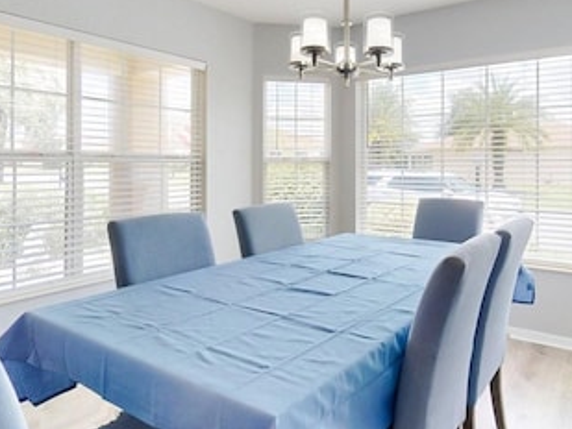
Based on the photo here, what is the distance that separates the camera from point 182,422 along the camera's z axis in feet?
3.97

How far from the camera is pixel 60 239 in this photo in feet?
10.4

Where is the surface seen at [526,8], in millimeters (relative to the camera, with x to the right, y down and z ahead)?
(1797, -1538, 3186)

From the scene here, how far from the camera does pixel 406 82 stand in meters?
3.97

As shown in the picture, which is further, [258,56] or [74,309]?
[258,56]

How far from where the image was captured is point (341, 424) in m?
1.20

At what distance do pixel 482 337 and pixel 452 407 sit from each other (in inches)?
14.5

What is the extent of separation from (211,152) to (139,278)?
1987 mm

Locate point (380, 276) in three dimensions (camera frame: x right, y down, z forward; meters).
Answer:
(0.43, 0.26, 2.07)

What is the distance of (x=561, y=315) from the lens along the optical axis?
10.7ft

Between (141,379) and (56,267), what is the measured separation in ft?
7.06

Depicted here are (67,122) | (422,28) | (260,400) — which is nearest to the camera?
(260,400)

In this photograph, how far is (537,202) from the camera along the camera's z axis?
3359mm

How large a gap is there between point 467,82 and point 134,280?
114 inches

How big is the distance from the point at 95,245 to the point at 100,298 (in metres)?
1.59

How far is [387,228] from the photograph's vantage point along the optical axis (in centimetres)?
423

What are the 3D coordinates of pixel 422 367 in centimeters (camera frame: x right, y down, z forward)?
(38, 41, 130)

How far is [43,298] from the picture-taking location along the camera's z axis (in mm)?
3106

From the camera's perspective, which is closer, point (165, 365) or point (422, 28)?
point (165, 365)

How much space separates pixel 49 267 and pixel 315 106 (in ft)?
8.40

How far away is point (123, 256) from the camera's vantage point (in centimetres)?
218

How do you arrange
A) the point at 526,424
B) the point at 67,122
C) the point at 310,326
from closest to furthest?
the point at 310,326
the point at 526,424
the point at 67,122

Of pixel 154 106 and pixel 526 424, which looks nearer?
pixel 526 424
